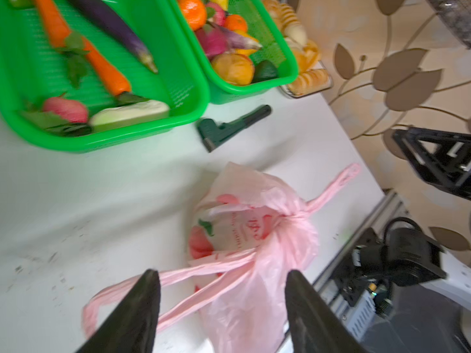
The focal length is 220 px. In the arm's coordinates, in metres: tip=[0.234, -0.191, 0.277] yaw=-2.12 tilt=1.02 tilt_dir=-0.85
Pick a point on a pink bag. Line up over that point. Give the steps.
Pink bag: pixel (253, 235)
Where the gripper would land: (139, 283)
Error right in the picture ≈ 0.111 m
Error up in the picture ≈ 0.049 m
Picture right, in the arm's axes = (cos(yaw), sin(yaw)) = (cos(-2.12), sin(-2.12)) = (-0.522, -0.853)
Picture up, in the arm's axes = (-sin(yaw), cos(yaw)) = (0.853, -0.522)
Move = error right × picture right + error up × picture up = 0.111 × (-0.522, -0.853) + 0.049 × (0.853, -0.522) = (-0.016, -0.120) m
New position = tip + move = (0.234, -0.191) + (-0.016, -0.120) = (0.218, -0.311) m
Distance to move = √((-0.016)² + (-0.120)²) = 0.121 m
Already lined up (within 0.02 m)? 0.121 ≥ 0.02, so no
